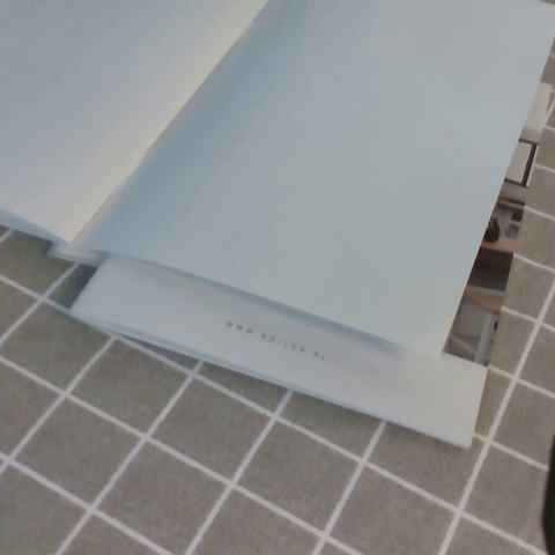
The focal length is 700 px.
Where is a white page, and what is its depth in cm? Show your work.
Location: (193, 317)
Edges: (92, 280), (477, 407)
Span in pixels = sqrt((477 - 92)**2 + (407 - 280)**2) = 405 px
True span ~ 20.7 cm
Depth = focal length * true span / span in pixels = 700 * 20.7 / 405 = 35.8 cm
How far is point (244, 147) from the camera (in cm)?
41.4
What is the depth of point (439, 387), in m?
0.348
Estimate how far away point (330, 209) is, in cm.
38.0
